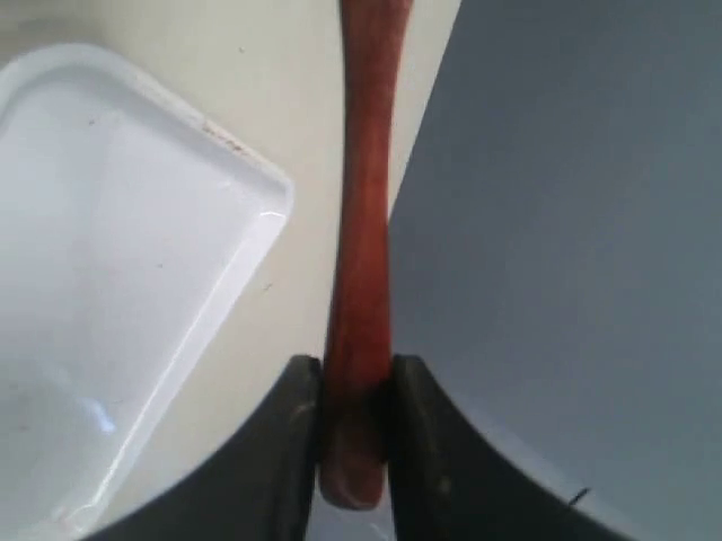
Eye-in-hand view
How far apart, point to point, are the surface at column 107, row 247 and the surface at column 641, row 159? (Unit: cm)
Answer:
Straight-line distance, the surface at column 107, row 247 to the surface at column 641, row 159: 50.3 centimeters.
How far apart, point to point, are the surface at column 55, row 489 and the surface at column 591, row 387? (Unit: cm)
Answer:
Straight-line distance, the surface at column 55, row 489 to the surface at column 591, row 387: 62.1 centimeters.
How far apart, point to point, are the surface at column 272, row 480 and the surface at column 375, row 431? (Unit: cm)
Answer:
Straight-line distance, the surface at column 272, row 480 to the surface at column 375, row 431: 3.8 centimeters.
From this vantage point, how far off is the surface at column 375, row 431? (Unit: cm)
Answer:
The z-distance from the camera to the surface at column 375, row 431 is 10.7 centimeters.
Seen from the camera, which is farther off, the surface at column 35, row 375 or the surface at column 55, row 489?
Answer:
Of the surface at column 35, row 375 and the surface at column 55, row 489, the one with the larger depth is the surface at column 55, row 489.
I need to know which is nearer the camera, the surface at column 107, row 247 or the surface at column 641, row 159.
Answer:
Of the surface at column 107, row 247 and the surface at column 641, row 159, nearest the camera position is the surface at column 107, row 247.
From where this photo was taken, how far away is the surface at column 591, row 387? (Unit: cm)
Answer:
The surface at column 591, row 387 sits 71.5 centimeters from the camera.
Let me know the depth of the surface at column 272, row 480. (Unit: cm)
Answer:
The surface at column 272, row 480 is at a depth of 7.1 centimeters.
